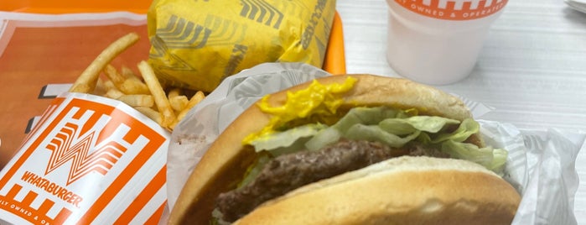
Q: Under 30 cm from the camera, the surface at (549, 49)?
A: no
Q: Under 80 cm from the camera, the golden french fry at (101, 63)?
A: yes
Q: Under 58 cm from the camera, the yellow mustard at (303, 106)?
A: yes
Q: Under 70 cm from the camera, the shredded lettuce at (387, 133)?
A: yes
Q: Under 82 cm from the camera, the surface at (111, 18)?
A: yes
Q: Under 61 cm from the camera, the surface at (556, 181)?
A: yes
